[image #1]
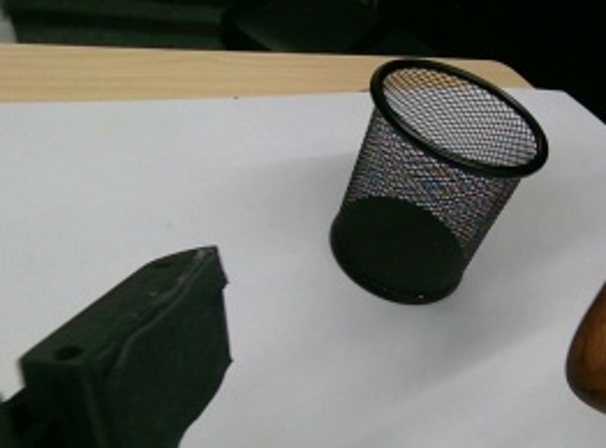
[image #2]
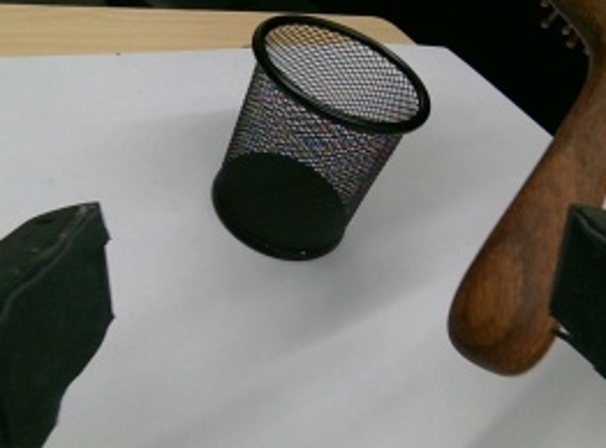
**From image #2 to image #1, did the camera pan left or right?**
Left

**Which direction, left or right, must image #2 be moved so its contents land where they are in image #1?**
Right

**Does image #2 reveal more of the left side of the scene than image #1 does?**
No

